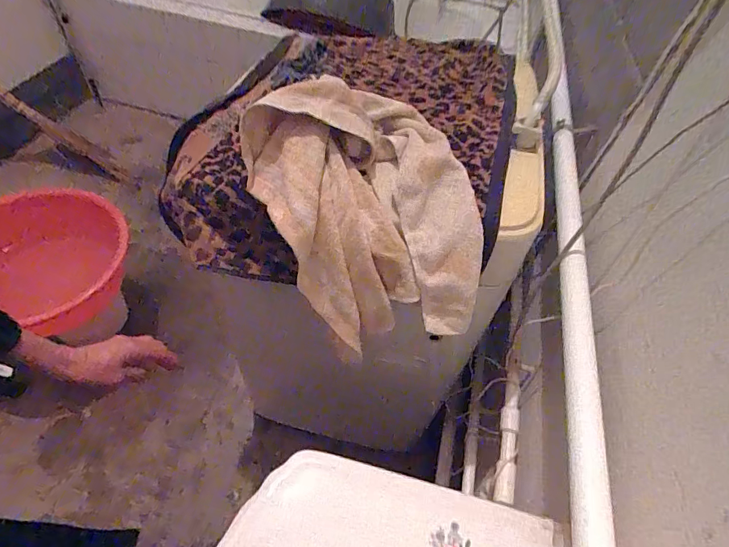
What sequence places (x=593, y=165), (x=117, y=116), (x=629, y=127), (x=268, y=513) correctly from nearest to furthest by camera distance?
1. (x=268, y=513)
2. (x=629, y=127)
3. (x=593, y=165)
4. (x=117, y=116)

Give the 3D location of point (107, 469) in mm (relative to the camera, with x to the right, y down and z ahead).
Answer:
(-638, 486, 1041)

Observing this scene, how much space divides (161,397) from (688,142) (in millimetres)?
1264

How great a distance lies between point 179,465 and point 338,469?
805 mm

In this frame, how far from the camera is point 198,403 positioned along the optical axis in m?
1.197

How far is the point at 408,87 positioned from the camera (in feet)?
2.104

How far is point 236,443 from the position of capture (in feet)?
3.713

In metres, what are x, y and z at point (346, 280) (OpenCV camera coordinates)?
(-0.022, 0.008, 0.492)

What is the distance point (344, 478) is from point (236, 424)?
796mm

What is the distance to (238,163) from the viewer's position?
1.770 feet

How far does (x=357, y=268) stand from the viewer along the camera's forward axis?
0.483m

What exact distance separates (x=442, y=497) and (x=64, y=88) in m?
2.119

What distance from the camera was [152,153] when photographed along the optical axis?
5.852 ft

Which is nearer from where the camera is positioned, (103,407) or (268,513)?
(268,513)

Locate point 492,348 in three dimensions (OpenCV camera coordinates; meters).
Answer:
(0.222, 0.130, 0.728)

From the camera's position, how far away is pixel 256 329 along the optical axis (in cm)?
149.0

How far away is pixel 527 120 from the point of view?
572 millimetres

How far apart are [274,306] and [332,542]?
1067 millimetres

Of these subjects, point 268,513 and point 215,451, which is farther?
point 215,451

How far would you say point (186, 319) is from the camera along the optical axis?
152.0 cm

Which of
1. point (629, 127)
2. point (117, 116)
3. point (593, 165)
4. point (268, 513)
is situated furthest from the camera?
point (117, 116)

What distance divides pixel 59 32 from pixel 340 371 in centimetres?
175.5

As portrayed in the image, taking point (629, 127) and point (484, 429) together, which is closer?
point (629, 127)
